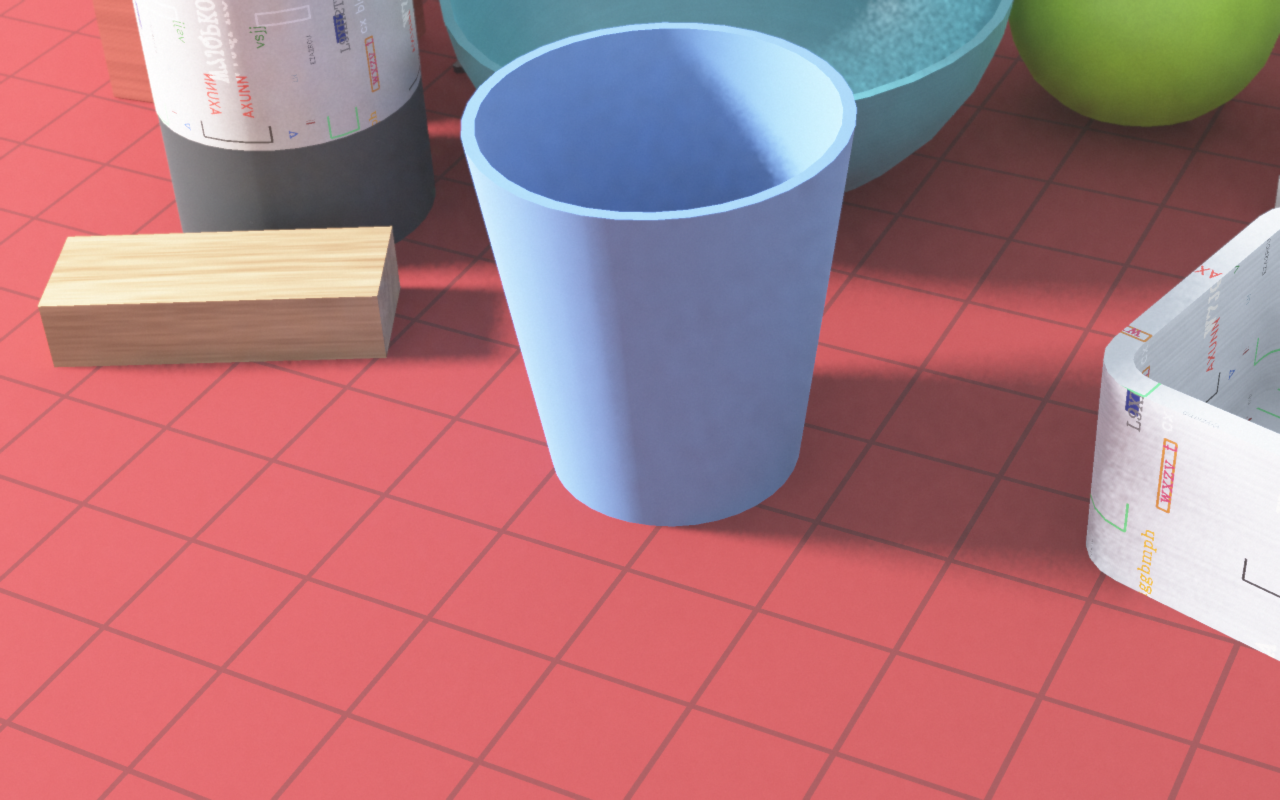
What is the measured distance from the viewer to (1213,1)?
1.981 feet

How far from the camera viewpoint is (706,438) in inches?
19.53

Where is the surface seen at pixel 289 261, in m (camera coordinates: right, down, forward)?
(-0.094, -0.037, 0.581)

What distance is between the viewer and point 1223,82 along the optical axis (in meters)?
0.62

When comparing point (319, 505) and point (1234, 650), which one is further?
point (319, 505)

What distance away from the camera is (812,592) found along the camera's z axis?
49.5 centimetres

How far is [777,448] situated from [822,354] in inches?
2.46

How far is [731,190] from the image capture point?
0.53m

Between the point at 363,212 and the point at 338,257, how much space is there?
0.104 feet

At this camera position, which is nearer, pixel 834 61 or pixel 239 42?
pixel 239 42

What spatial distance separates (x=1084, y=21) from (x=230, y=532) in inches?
11.01

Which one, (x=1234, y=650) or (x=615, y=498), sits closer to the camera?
(x=1234, y=650)

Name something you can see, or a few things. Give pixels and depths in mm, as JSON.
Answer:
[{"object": "cup", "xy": [667, 299], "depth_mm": 464}]

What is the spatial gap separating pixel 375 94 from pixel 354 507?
0.13 metres

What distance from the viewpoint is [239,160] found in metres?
0.59

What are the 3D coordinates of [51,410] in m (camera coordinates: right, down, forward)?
(-0.154, 0.003, 0.566)

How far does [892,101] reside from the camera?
566 millimetres

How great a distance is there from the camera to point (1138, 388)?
46.2 cm
